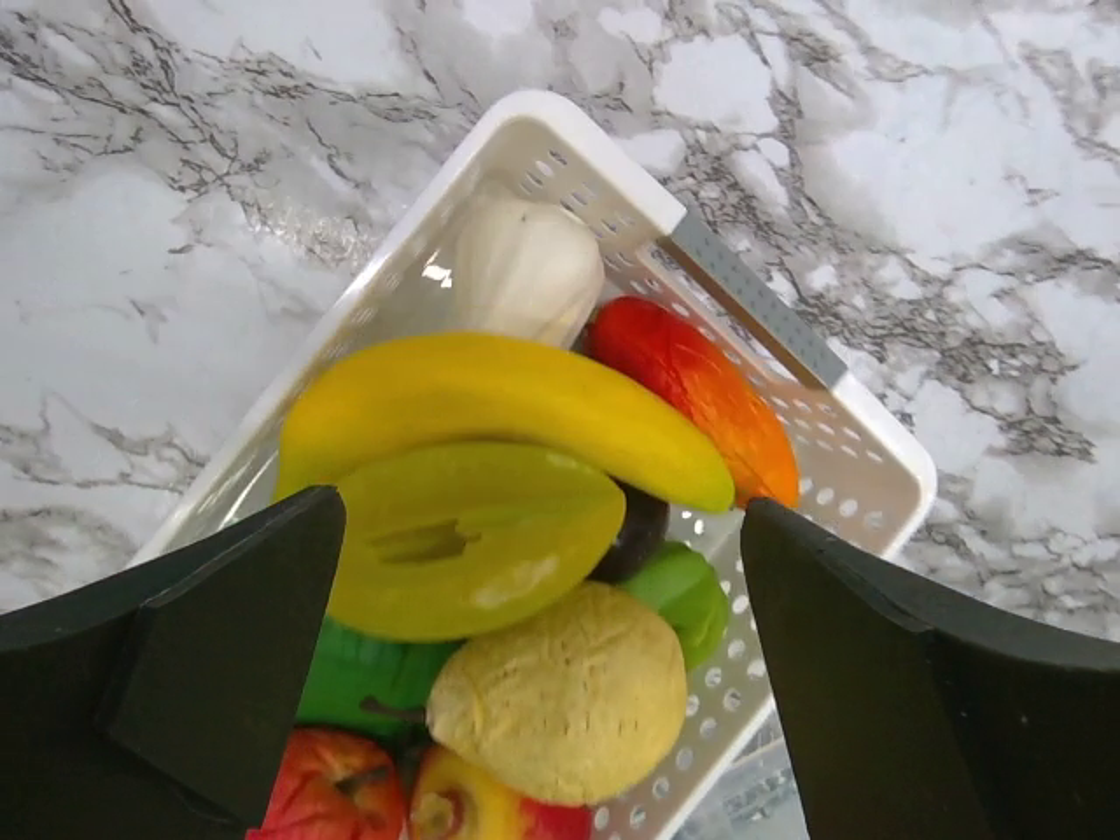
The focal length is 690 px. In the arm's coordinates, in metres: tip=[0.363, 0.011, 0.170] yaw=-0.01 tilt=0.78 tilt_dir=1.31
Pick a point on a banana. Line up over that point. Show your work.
Banana: pixel (403, 394)
Going straight down, the gripper lands at: (499, 471)
Gap right in the image ≈ -0.026 m
Gap up in the image ≈ 0.022 m
Image right, in the arm's axes = (cos(yaw), sin(yaw)) = (cos(-0.01), sin(-0.01)) = (1.000, -0.010)
Image up, in the arm's axes = (-sin(yaw), cos(yaw)) = (0.010, 1.000)
Move = gap right × image right + gap up × image up = -0.026 × (1.000, -0.010) + 0.022 × (0.010, 1.000) = (-0.026, 0.022) m
Goal = tip + move = (0.363, 0.011) + (-0.026, 0.022) = (0.337, 0.033) m
Length of the move = √((-0.026)² + 0.022²) = 0.034 m
Lined up before moving (within 0.02 m)? 0.034 ≥ 0.02, so no
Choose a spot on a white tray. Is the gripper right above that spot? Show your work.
White tray: pixel (868, 485)
Going straight down, the gripper lands at: (499, 471)
Gap right in the image ≈ 0.155 m
Gap up in the image ≈ -0.020 m
Image right, in the arm's axes = (cos(yaw), sin(yaw)) = (cos(-0.01), sin(-0.01)) = (1.000, -0.010)
Image up, in the arm's axes = (-sin(yaw), cos(yaw)) = (0.010, 1.000)
Move = gap right × image right + gap up × image up = 0.155 × (1.000, -0.010) + (-0.020) × (0.010, 1.000) = (0.155, -0.022) m
Goal = tip + move = (0.363, 0.011) + (0.155, -0.022) = (0.518, -0.011) m
Length of the move = √(0.155² + (-0.022)²) = 0.157 m
Lined up (within 0.02 m)? 0.157 ≥ 0.02, so no
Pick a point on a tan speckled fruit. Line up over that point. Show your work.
Tan speckled fruit: pixel (566, 700)
Going straight down, the gripper lands at: (499, 471)
Gap right in the image ≈ 0.019 m
Gap up in the image ≈ -0.071 m
Image right, in the arm's axes = (cos(yaw), sin(yaw)) = (cos(-0.01), sin(-0.01)) = (1.000, -0.010)
Image up, in the arm's axes = (-sin(yaw), cos(yaw)) = (0.010, 1.000)
Move = gap right × image right + gap up × image up = 0.019 × (1.000, -0.010) + (-0.071) × (0.010, 1.000) = (0.018, -0.071) m
Goal = tip + move = (0.363, 0.011) + (0.018, -0.071) = (0.381, -0.060) m
Length of the move = √(0.018² + (-0.071)²) = 0.073 m
Lined up before moving (within 0.02 m)? 0.073 ≥ 0.02, so no
